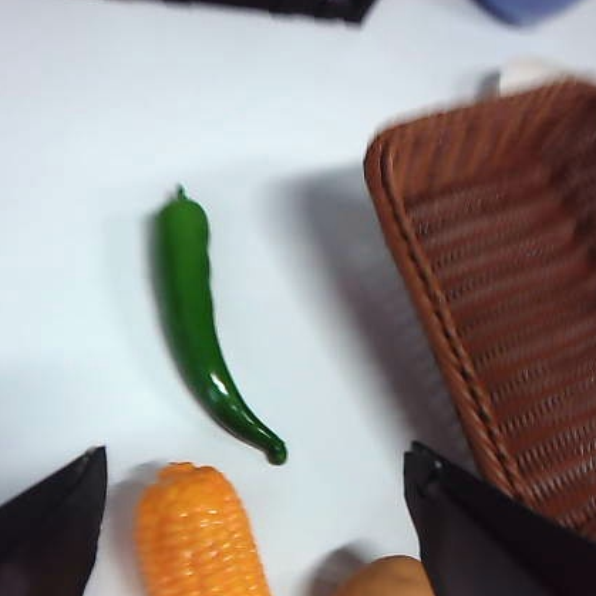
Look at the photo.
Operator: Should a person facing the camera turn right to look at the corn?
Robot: yes
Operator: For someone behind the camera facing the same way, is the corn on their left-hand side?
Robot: yes
